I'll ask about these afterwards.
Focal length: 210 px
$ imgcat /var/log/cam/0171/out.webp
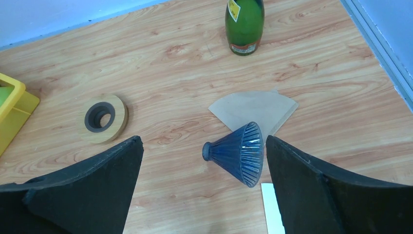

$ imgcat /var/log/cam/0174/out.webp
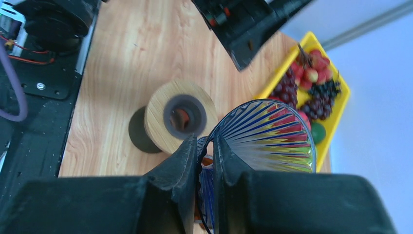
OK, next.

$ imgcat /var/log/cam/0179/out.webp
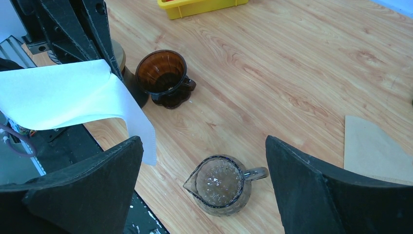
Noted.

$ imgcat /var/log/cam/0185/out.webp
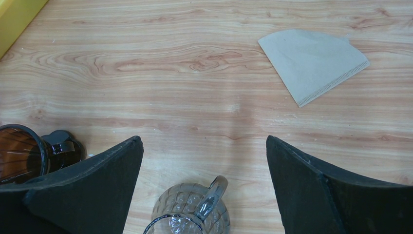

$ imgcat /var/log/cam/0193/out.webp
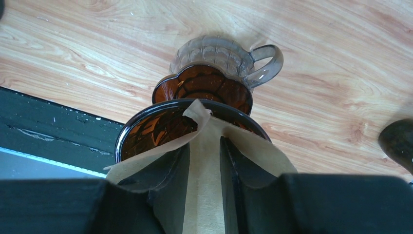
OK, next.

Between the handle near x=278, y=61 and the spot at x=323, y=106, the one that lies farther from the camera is the spot at x=323, y=106.
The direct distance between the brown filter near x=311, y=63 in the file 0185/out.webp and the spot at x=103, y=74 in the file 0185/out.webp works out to 13.0 in.
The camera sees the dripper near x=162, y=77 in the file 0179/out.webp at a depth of 18.6 in.
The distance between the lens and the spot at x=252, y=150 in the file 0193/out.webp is 4.8 in.
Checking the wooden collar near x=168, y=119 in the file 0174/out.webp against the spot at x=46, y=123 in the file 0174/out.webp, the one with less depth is the wooden collar near x=168, y=119 in the file 0174/out.webp.
